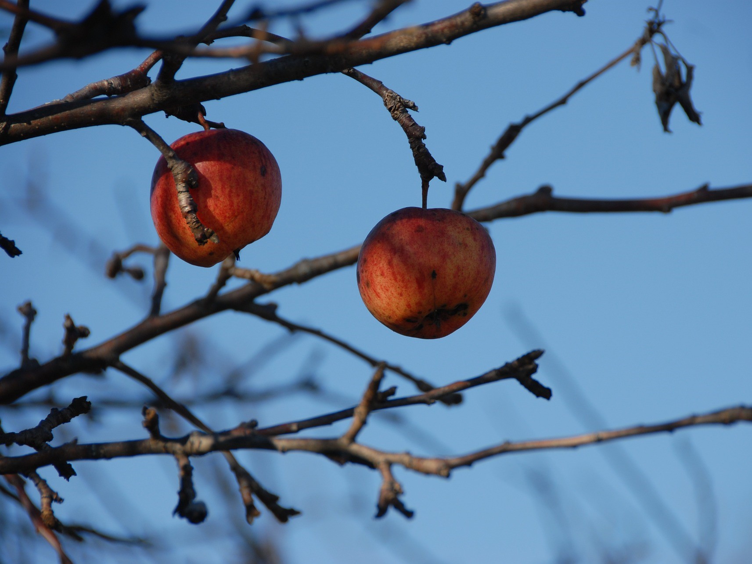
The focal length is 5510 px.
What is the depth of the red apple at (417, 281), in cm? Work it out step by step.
Endpoints: (356, 270), (495, 270)
Actual size ~ 6.1 cm
Size in the image = 495 - 356 = 139 px
Depth = focal length * actual size / size in the image = 5510 * 6.1 / 139 = 241.8 cm
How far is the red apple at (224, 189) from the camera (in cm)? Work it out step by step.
Endpoints: (212, 129), (212, 266)
Actual size ~ 6.0 cm
Size in the image = 266 - 129 = 137 px
Depth = focal length * actual size / size in the image = 5510 * 6.0 / 137 = 241.3 cm
